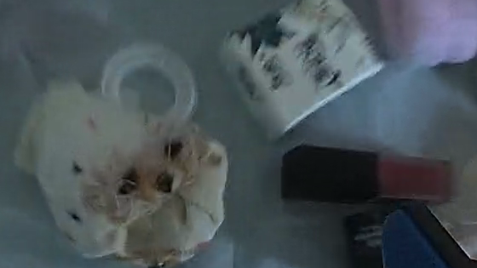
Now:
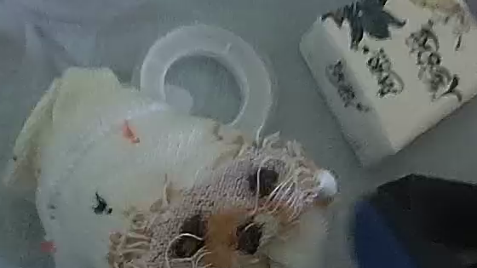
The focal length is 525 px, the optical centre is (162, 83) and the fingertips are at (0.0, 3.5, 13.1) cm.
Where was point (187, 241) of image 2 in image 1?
[126, 185]
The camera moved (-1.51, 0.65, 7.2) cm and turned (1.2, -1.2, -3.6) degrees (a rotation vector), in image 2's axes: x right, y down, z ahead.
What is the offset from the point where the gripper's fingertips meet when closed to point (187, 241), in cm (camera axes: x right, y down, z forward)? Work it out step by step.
Same point in image 1: (126, 185)
Lens distortion: small
Without the rotation = (126, 185) rotated by (-1.2, 1.2, 3.6) degrees = (130, 194)
Shift in x = 130 - 187 = -57 px
Pixels from centre = 130 - 162 = -32 px
Depth = (focal length * move right - pixels from centre * move ahead) / shift = (525 * (-1.51) - (-32) * 7.2) / (-57) = (-792.75 - (-230.4)) / (-57) = -562.35 / (-57) = 9.9 cm
Right of the camera = (x - centre x) * depth / focal length = (187 - 162) * 9.9 / 525 = 0.5 cm
Down from the camera = (y - centre y) * depth / focal length = (241 - 83) * 9.9 / 525 = 3.0 cm
Offset = (right, down, depth) - fingertips = (0.5, 3.0, 9.9) - (0.0, 3.5, 13.1) = (0.5, -0.5, -3.2) cm
Would closing now pinch that exact spot? maybe
